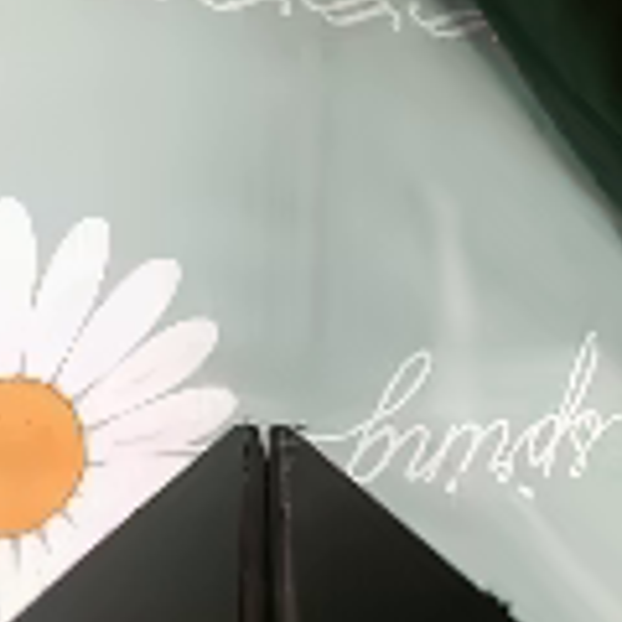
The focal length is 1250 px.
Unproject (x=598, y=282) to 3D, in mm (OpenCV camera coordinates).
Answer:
(87, -9, 381)

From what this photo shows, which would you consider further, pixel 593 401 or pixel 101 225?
pixel 593 401

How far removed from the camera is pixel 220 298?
1.024 ft

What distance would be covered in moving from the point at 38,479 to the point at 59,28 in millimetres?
105

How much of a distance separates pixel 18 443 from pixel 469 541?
14.1 cm

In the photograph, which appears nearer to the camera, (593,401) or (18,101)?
(18,101)

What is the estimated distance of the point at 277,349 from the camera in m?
0.322

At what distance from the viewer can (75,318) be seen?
0.292 meters

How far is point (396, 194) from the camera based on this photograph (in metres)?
0.338

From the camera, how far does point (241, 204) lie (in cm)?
31.3

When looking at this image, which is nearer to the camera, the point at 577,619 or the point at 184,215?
the point at 184,215

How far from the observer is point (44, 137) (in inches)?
11.20

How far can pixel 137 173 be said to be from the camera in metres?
0.297

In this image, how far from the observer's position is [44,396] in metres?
0.289

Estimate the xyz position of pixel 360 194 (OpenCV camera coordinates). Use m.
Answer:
(0.013, -0.031, 0.332)

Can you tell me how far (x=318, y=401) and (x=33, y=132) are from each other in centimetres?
10.4

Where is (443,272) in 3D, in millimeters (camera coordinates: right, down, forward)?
(37, -11, 349)

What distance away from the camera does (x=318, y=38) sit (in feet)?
1.053

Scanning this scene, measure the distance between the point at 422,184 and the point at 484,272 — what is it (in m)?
0.034

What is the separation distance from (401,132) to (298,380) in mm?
73

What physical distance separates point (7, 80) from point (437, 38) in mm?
123
